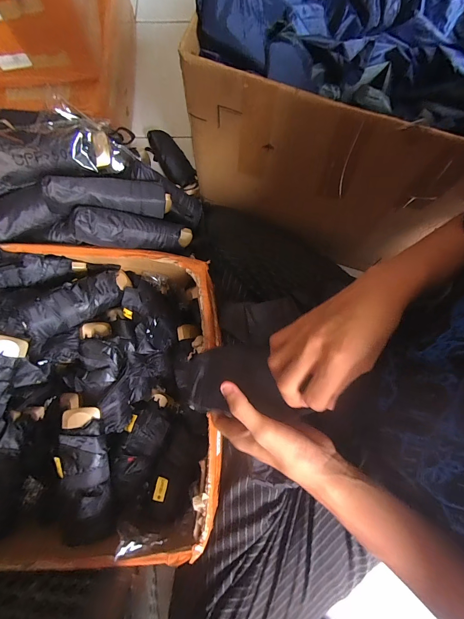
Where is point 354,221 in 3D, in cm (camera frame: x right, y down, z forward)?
(19.8, -14.3, 48.4)

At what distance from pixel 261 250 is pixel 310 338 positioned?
0.996ft

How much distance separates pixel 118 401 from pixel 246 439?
0.823 feet

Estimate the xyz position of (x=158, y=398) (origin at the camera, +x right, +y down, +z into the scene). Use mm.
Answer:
(-125, 153, 511)

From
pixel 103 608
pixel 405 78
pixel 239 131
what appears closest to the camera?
pixel 103 608

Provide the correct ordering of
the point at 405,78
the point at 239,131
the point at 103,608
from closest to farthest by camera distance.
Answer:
the point at 103,608 → the point at 239,131 → the point at 405,78

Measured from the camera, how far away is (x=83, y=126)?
1.432 feet

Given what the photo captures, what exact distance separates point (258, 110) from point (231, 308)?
0.898 ft

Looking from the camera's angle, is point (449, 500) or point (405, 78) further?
point (405, 78)

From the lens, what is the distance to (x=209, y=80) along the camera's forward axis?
1.176 ft

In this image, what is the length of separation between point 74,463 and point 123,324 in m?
0.214

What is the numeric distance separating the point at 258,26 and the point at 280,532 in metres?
0.645

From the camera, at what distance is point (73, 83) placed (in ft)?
1.724

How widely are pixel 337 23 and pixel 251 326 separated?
19.04 inches

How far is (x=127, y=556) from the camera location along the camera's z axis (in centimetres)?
34.5

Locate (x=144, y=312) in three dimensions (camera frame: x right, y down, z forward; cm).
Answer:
(-15.0, 0.5, 50.9)

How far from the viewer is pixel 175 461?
0.462 m

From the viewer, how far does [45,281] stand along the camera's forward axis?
1.571 ft

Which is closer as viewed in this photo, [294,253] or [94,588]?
[94,588]

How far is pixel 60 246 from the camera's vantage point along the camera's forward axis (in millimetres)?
447

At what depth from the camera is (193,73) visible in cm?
35.9

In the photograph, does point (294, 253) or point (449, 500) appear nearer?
point (449, 500)

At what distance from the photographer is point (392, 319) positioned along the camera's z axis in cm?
25.7
